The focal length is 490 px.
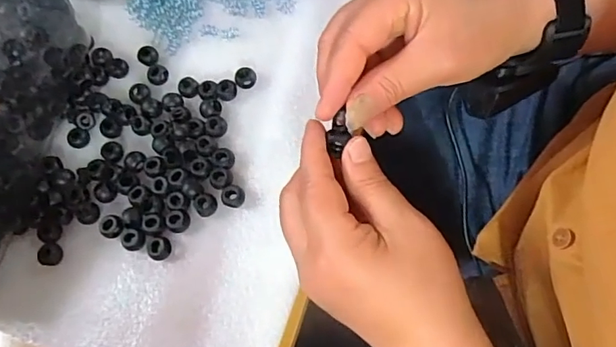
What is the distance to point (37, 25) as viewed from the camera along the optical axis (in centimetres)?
36.9

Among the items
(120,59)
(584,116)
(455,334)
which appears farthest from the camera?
(120,59)

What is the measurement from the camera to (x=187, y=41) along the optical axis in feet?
1.414

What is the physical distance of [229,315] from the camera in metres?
0.354

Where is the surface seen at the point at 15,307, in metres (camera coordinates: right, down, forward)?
(-0.223, 0.102, 0.374)

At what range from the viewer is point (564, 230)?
0.285m

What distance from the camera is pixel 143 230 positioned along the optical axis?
373mm

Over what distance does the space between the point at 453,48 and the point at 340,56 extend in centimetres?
6.0

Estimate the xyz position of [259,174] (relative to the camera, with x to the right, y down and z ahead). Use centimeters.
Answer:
(-3.8, 0.1, 38.4)

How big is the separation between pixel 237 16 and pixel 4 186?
0.232 m

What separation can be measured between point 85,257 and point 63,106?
0.134 metres

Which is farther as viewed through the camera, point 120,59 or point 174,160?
point 120,59

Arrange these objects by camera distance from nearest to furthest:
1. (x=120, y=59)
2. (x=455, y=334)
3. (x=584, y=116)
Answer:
(x=455, y=334)
(x=584, y=116)
(x=120, y=59)

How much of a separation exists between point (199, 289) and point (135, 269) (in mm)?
53

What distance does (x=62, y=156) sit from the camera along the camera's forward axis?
0.413 metres

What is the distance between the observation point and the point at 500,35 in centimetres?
26.9

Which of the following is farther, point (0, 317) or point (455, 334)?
point (0, 317)

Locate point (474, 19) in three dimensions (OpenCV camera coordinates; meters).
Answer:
(0.090, -0.084, 0.266)

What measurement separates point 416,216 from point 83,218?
0.264m

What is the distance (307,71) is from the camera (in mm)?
410

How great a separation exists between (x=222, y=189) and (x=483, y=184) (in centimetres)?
23.2

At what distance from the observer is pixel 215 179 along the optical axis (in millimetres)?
379

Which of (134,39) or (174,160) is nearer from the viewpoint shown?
(174,160)
